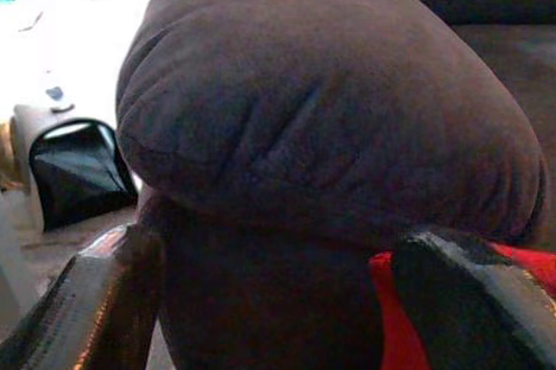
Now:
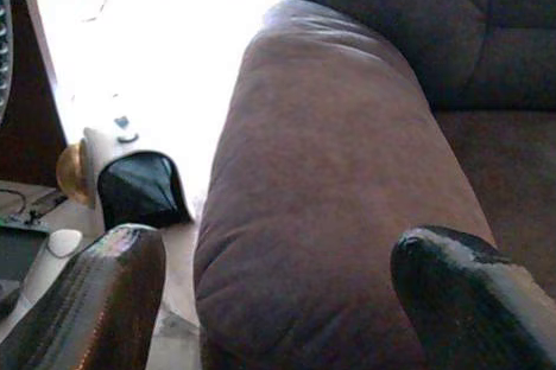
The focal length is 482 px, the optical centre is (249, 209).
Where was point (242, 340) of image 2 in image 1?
[182, 151]
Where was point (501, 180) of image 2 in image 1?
hidden
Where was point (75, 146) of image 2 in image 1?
[4, 125]
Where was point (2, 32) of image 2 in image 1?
out of view
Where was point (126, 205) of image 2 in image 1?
[66, 186]
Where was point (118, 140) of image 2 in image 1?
[51, 111]
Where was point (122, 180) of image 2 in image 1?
[60, 161]
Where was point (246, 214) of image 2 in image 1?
[178, 12]
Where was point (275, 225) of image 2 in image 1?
[216, 12]
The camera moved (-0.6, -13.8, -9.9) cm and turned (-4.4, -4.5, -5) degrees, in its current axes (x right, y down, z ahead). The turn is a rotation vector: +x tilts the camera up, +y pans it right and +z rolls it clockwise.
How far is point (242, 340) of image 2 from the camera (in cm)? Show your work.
Match in image 1: (182, 151)
Lens distortion: small
Without the rotation = (182, 151) rotated by (4.4, 4.5, 5) degrees = (227, 110)
Parallax in y = 110 - 340 = -230 px
Pixels from centre = 110 - 209 = -99 px
Depth = (focal length * move down - pixels from centre * move ahead) / parallax = (482 * (-13.8) - (-99) * (-9.9)) / (-230) = (-6651.6 - 980.1) / (-230) = -7631.7 / (-230) = 33.2 cm
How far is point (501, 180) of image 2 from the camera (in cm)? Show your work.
Match in image 1: hidden, so can't triangulate
Depth by eye: about 59.5 cm
